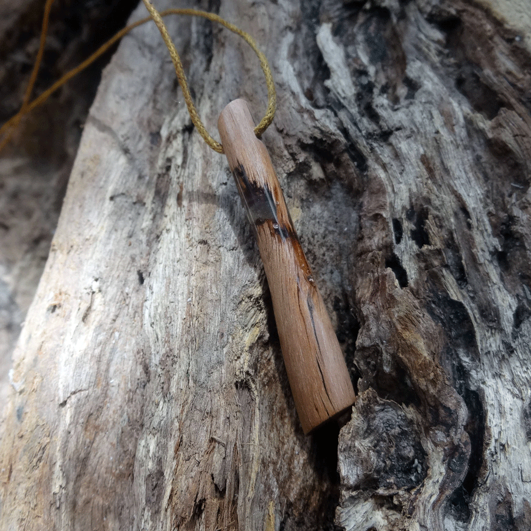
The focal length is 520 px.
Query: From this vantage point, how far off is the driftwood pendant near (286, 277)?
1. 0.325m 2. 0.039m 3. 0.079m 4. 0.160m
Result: 3.
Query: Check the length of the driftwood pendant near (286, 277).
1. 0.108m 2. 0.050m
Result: 2.
